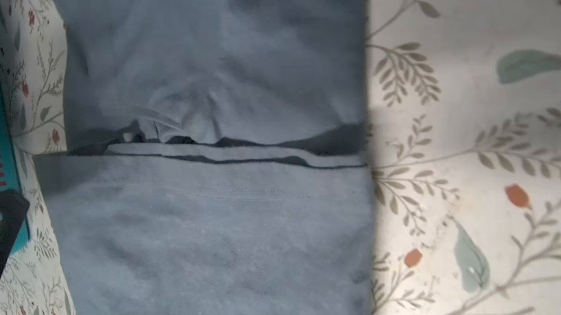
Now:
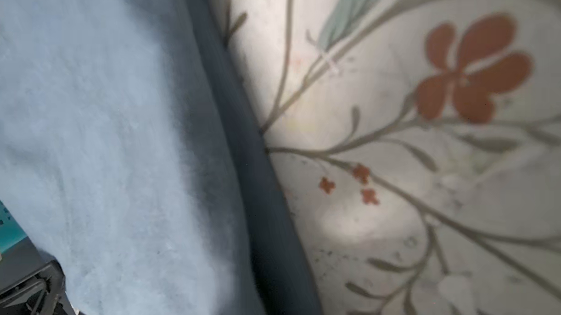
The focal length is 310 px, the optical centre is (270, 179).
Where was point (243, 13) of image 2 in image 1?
out of view
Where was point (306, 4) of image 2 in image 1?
out of view
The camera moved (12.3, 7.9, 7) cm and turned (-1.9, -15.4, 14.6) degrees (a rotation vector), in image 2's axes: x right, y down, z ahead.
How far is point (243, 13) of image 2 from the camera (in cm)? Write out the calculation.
In image 1: out of view, so can't triangulate
Depth ≈ 7.3 cm
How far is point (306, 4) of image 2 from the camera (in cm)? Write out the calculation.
In image 1: out of view, so can't triangulate
Depth ≈ 6.2 cm
